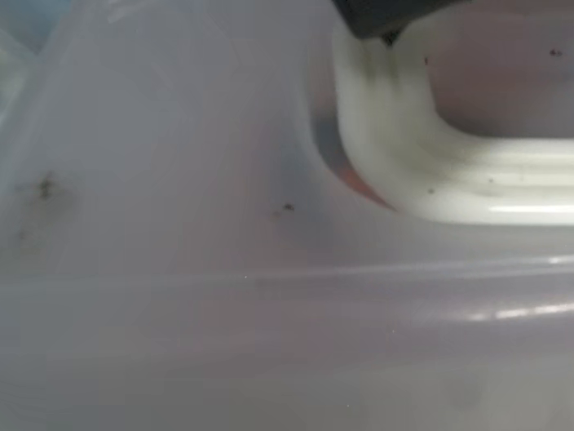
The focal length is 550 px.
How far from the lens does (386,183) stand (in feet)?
0.281

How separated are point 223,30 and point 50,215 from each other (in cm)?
4.7

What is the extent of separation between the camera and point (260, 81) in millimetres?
106

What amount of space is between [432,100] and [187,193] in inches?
1.76

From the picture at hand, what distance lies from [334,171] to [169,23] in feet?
0.171

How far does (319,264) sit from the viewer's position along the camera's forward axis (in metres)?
0.082

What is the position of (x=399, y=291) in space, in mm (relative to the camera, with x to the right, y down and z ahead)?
(16, 10, 78)

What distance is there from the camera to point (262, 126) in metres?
0.100

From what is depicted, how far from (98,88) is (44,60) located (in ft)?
0.050

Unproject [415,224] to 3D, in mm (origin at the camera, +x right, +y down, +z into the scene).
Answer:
(20, 1, 83)

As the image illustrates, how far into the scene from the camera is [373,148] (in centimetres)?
8.8

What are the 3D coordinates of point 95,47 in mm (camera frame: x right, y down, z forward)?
(-35, -30, 119)

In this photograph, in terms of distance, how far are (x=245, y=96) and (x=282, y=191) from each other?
0.022 metres

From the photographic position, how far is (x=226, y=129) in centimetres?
10.1

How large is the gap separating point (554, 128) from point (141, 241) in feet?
0.232

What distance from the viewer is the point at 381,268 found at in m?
0.080

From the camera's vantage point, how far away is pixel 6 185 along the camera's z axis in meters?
0.100

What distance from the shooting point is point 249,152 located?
0.097 meters
